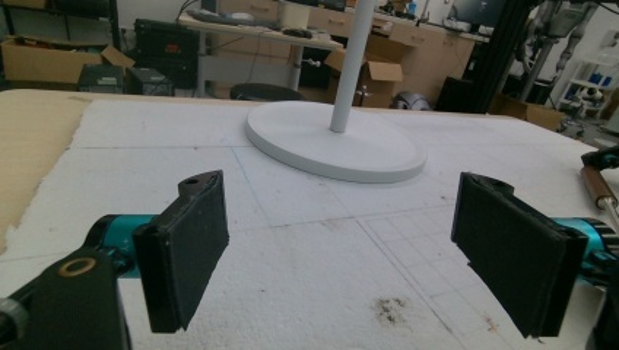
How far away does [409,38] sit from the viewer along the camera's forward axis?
8.762ft

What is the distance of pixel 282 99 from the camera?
124.5 centimetres

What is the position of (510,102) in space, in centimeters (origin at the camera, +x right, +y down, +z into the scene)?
(154.8, -55.7, 242.8)

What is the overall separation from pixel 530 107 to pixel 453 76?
1.069 meters

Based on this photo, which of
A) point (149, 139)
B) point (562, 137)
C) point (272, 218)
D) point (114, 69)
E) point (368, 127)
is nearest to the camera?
point (272, 218)

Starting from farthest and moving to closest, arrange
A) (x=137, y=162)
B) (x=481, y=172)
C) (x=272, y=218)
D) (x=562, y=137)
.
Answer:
(x=562, y=137) → (x=481, y=172) → (x=137, y=162) → (x=272, y=218)

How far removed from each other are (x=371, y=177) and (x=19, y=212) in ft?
0.854

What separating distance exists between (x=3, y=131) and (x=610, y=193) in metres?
0.611

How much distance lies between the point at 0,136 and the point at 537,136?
76.0 cm

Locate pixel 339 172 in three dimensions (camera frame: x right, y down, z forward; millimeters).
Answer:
(27, -2, 286)

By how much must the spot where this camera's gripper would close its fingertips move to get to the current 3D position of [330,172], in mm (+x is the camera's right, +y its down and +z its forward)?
(9, -9, 173)

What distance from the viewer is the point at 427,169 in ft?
1.128

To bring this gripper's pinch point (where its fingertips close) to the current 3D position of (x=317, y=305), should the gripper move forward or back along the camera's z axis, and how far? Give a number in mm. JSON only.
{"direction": "forward", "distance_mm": 48}

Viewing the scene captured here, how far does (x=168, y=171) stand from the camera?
0.822 feet

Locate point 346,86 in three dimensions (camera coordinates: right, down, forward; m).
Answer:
(0.041, -0.097, 0.347)

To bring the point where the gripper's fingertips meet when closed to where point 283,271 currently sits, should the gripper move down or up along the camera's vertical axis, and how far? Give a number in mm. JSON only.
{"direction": "down", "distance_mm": 47}

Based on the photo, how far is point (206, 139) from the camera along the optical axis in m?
0.316

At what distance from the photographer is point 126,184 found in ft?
0.738

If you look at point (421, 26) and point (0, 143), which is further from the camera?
point (421, 26)

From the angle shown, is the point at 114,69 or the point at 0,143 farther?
the point at 114,69

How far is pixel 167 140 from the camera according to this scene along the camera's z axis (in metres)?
0.296

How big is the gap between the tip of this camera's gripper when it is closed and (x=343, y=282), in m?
0.085

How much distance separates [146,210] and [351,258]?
0.135 metres

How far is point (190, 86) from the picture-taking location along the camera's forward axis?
2346 millimetres

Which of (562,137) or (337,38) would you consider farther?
(337,38)

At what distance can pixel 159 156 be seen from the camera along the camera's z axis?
0.268m

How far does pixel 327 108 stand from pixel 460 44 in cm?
322.4
